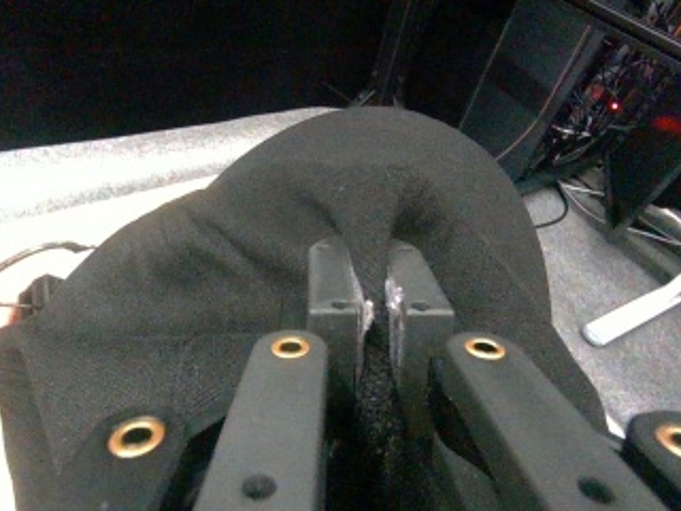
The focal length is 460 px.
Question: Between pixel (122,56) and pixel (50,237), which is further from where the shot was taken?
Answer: pixel (122,56)

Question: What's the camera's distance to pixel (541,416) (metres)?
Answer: 0.06 m

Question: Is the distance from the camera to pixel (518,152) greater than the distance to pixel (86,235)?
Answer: yes

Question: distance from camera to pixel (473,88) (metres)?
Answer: 1.45 m

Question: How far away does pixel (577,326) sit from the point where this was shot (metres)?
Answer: 1.43 m

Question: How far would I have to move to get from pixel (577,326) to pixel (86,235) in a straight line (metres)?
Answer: 1.37 m

